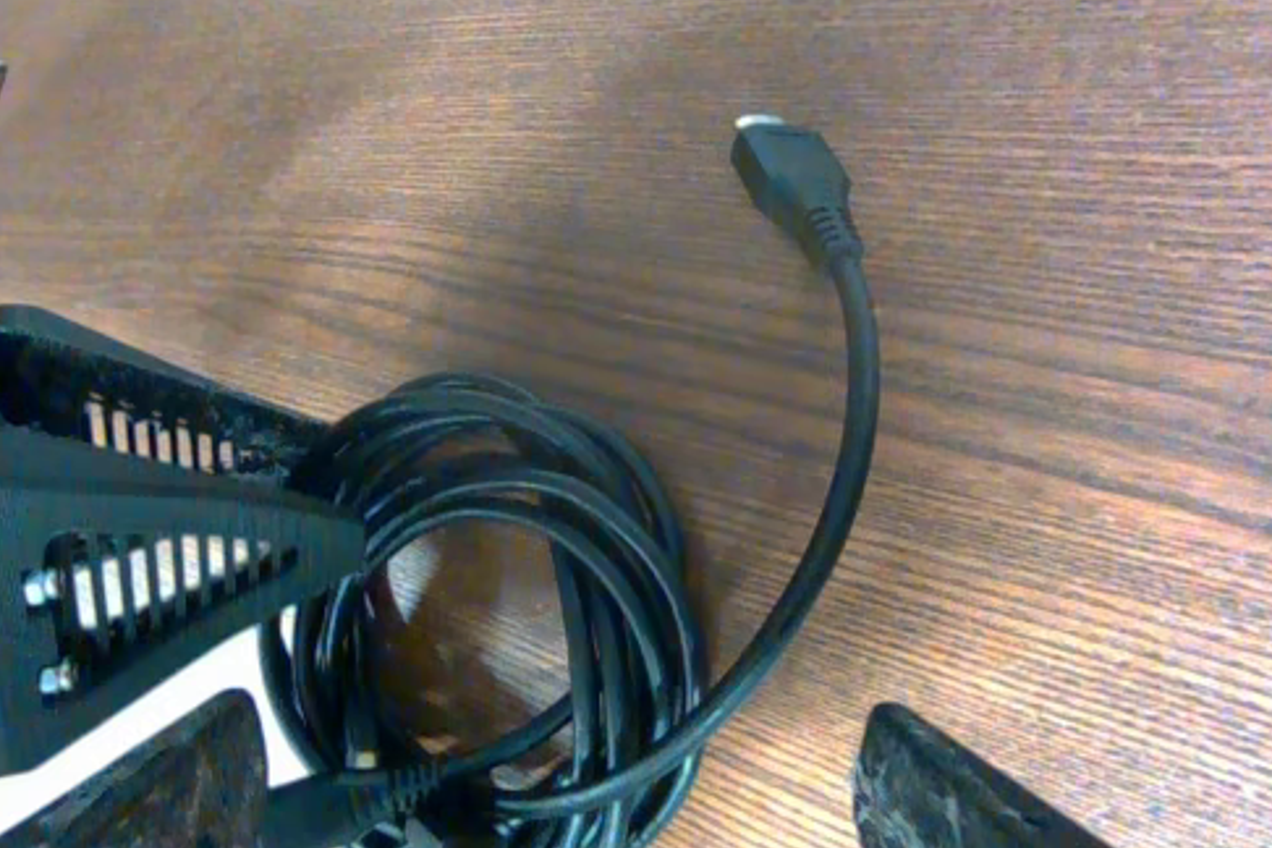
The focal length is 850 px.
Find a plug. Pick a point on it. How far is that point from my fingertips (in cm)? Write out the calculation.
Where the fingertips would meet: pixel (563, 753), depth ≈ 9.5 cm
Plug: pixel (791, 171), depth ≈ 19.8 cm
Forward = object depth − fingertip depth = 19.8 − 9.5 = 10.3 cm
Right of the fingertips ≈ 5.3 cm
Down from the fingertips ≈ -9.8 cm
Total distance = √(forward² + right² + down²) = √(10.3² + 5.3² + (-9.8)²) = 15.2 cm
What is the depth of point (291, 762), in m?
0.240
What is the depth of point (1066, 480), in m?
0.161
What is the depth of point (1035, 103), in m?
0.179
